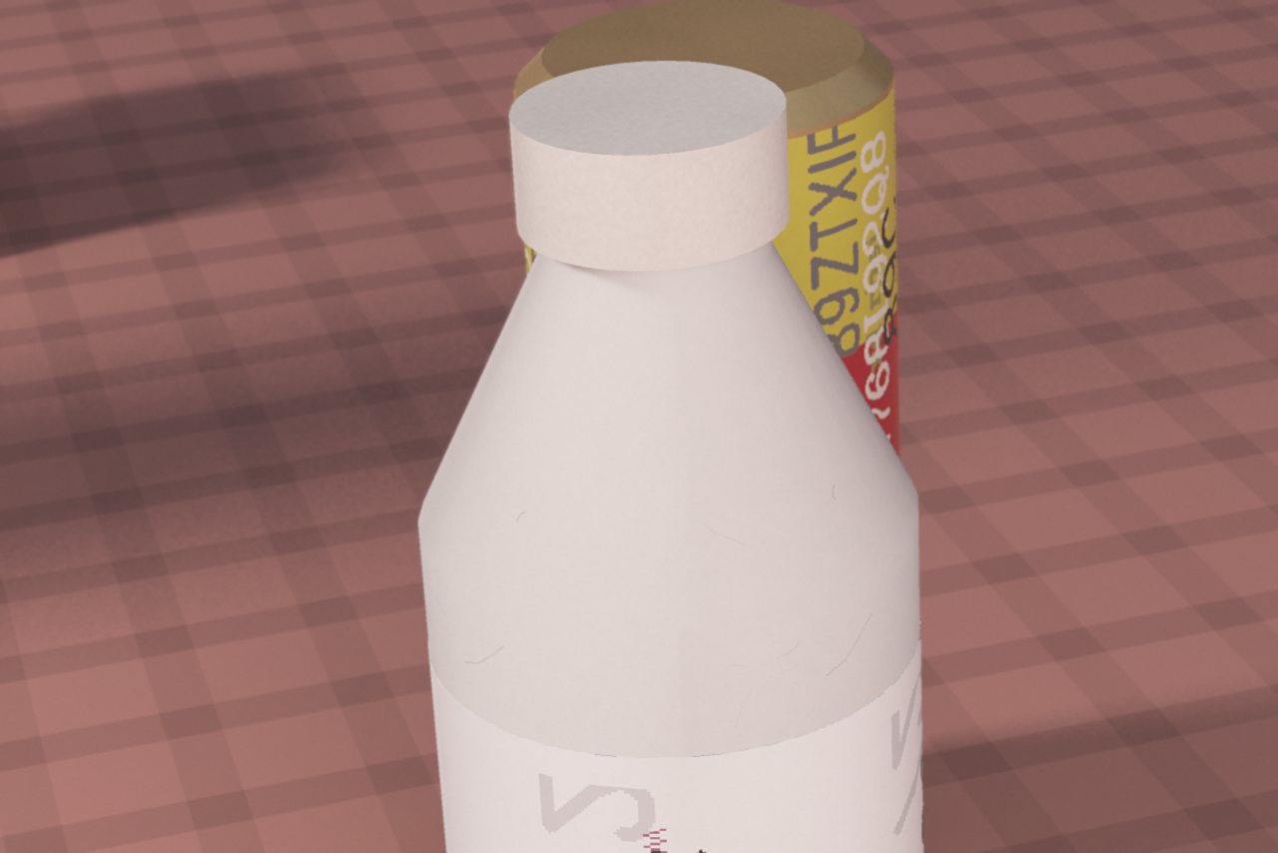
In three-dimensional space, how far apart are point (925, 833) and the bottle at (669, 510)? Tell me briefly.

Around 0.179 m, point to point.

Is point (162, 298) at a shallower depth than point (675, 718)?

no

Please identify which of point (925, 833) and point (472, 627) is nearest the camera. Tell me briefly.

Point (472, 627) is closer to the camera.

